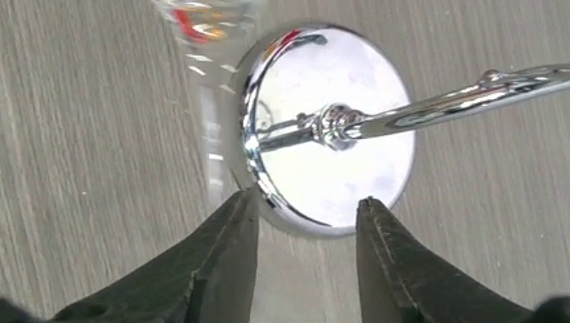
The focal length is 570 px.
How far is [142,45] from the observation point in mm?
338

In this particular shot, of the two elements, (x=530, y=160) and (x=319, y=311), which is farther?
(x=530, y=160)

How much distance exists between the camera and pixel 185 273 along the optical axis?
9.2 centimetres

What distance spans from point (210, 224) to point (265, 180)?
0.23 meters

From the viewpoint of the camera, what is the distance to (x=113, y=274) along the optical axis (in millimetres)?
322

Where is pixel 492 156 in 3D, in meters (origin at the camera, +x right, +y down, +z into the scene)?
(0.180, -0.004, 0.485)

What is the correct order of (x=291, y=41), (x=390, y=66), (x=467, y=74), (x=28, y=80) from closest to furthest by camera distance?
(x=28, y=80) < (x=291, y=41) < (x=390, y=66) < (x=467, y=74)

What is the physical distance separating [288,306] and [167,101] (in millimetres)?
152

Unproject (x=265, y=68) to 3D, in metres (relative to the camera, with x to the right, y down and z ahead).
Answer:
(-0.012, -0.059, 0.361)

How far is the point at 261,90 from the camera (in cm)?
35.8

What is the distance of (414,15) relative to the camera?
0.45 m

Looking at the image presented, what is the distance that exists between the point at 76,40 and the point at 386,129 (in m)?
0.18

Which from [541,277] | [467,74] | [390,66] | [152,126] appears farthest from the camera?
[541,277]

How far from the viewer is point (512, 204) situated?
493mm

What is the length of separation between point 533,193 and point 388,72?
0.21 meters

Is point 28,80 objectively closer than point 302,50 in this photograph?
Yes

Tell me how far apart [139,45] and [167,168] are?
74mm

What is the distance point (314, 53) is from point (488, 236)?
225 mm

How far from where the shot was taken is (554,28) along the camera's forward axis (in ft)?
1.78

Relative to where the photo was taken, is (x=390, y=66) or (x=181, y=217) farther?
(x=390, y=66)

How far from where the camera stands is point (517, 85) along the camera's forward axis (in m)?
0.25

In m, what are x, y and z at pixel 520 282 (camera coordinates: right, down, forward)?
(0.206, 0.106, 0.492)

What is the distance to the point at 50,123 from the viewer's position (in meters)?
0.31
